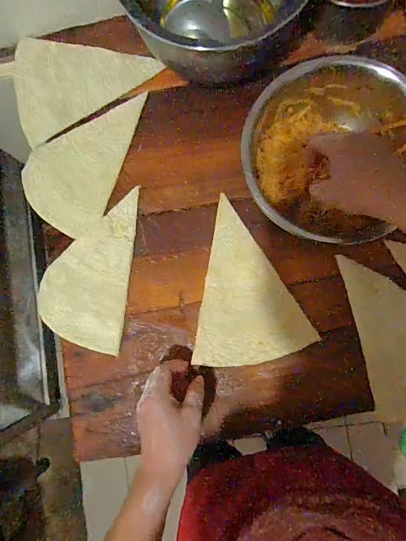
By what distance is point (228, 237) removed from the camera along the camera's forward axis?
0.513m

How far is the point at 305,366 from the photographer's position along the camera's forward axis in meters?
0.490

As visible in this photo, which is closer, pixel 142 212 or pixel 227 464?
pixel 227 464

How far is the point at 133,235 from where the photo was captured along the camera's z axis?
0.522 m

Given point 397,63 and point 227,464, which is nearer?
point 227,464

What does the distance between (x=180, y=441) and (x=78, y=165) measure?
1.409 feet

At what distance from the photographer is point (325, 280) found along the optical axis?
49.2 centimetres

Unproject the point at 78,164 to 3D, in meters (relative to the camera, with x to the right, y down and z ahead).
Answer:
(-0.198, -0.168, 0.537)

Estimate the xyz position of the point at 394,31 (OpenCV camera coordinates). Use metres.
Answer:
(0.287, -0.359, 0.508)

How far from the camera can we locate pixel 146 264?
1.704 feet

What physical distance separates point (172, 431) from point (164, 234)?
11.00 inches

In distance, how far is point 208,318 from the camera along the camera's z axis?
50.3 centimetres

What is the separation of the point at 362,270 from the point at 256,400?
0.246 m

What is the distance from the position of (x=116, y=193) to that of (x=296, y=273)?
0.303 m

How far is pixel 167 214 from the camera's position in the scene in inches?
20.87

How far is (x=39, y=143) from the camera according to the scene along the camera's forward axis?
21.75 inches

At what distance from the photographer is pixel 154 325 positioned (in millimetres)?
513

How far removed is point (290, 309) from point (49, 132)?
1.570ft

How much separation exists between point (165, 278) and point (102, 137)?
9.72 inches

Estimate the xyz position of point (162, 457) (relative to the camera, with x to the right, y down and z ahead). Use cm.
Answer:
(-4.4, 20.4, 36.9)
